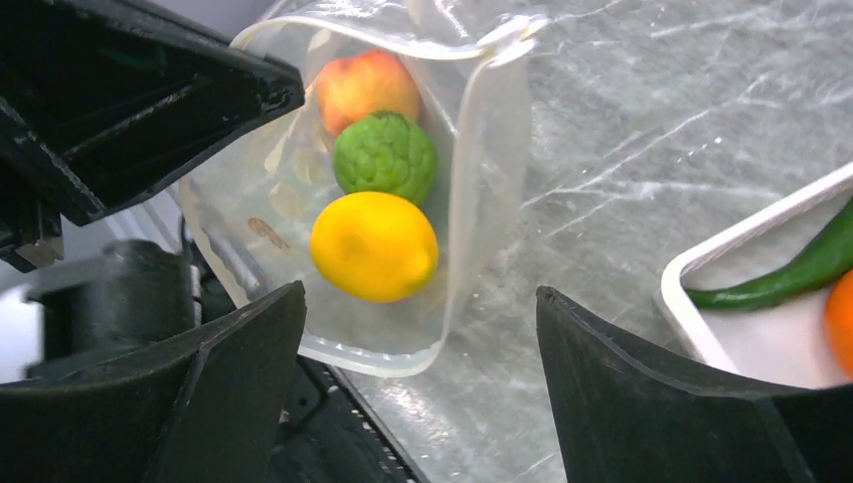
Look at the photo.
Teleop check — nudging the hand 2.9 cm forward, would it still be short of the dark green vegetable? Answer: Yes.
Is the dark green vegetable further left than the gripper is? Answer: No.
